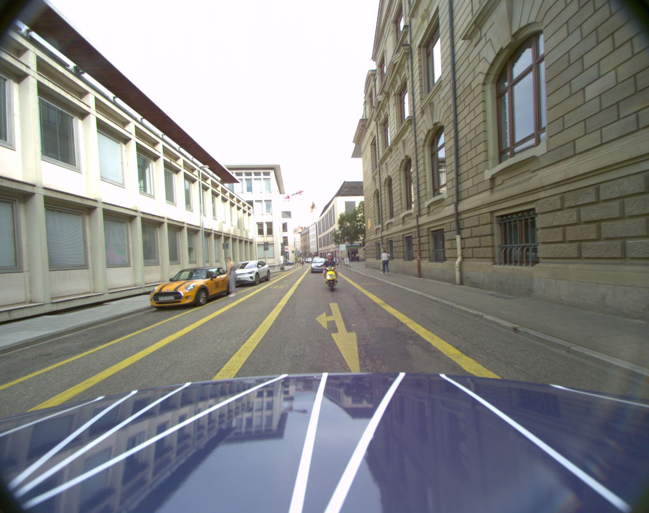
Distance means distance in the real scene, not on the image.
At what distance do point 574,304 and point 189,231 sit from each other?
1897 cm

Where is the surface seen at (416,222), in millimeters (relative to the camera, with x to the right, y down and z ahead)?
(5306, -2150, 13343)

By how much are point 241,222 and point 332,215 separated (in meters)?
45.8

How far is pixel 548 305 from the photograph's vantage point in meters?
5.75

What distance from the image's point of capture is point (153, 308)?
7.69 metres

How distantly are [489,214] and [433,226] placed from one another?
3.73 metres

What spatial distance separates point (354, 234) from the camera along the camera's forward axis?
52.2m

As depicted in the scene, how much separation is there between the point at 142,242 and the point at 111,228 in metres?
2.12

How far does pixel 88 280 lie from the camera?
895 cm

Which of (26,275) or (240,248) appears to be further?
(240,248)

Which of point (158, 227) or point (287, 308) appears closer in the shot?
point (287, 308)

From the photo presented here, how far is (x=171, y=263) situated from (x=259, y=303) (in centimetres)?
903

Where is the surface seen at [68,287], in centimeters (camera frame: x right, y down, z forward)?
(-926, 103, 822)

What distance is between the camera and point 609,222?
4510 mm

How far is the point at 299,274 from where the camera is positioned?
2316cm

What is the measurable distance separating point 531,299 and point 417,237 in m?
7.39

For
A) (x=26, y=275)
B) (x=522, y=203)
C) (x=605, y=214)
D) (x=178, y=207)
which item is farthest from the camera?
(x=178, y=207)

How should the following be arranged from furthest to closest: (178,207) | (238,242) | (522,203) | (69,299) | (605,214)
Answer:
(238,242) → (178,207) → (69,299) → (522,203) → (605,214)

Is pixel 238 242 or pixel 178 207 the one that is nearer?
pixel 178 207

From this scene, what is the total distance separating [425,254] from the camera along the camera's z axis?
12334 millimetres

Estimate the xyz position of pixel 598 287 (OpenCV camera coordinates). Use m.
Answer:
(5.63, 0.58, 4.71)

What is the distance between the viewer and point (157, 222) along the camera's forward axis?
12445mm

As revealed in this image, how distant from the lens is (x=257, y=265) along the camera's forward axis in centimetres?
1549
